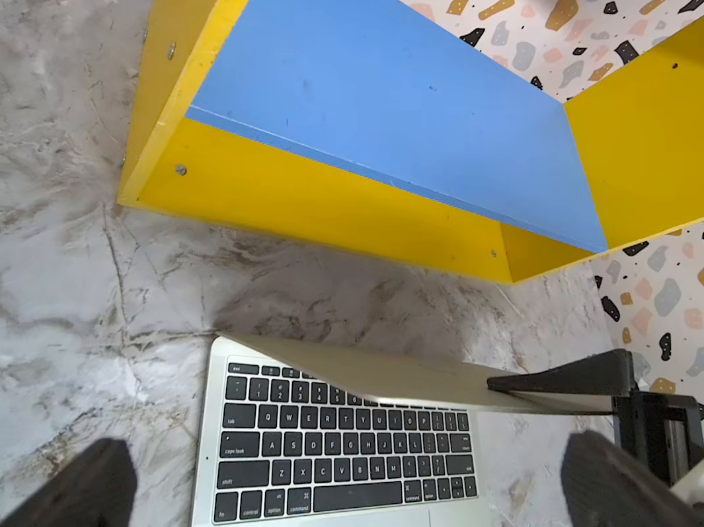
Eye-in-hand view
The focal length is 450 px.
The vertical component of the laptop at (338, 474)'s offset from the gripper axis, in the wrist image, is 10.5 inches down.
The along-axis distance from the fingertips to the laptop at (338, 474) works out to 6.9 inches.
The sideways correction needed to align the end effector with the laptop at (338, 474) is 0.4 inches to the left.
